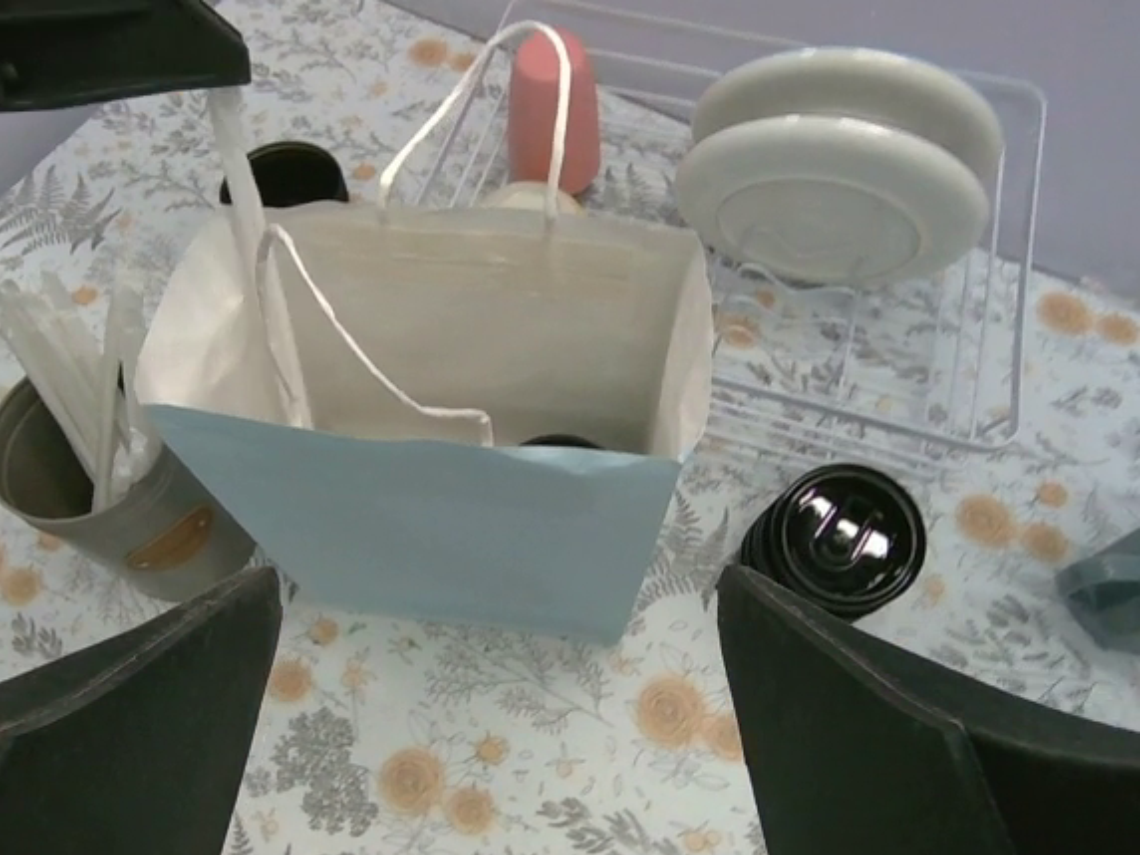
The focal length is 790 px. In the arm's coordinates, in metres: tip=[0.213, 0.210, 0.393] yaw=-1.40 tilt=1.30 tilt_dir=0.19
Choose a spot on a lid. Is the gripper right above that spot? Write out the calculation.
Lid: at (846, 537)
Going straight down, the gripper lands at: (545, 768)
Gap right in the picture ≈ 0.187 m
Gap up in the picture ≈ 0.127 m
Picture right, in the arm's axes = (cos(yaw), sin(yaw)) = (cos(-1.40), sin(-1.40)) = (0.170, -0.985)
Picture up, in the arm's axes = (-sin(yaw), cos(yaw)) = (0.985, 0.170)
Move = gap right × picture right + gap up × picture up = 0.187 × (0.170, -0.985) + 0.127 × (0.985, 0.170) = (0.157, -0.163) m
Target = tip + move = (0.213, 0.210) + (0.157, -0.163) = (0.370, 0.047) m
Length of the move = √(0.157² + (-0.163)²) = 0.226 m
Lined up (within 0.02 m)? 0.226 ≥ 0.02, so no
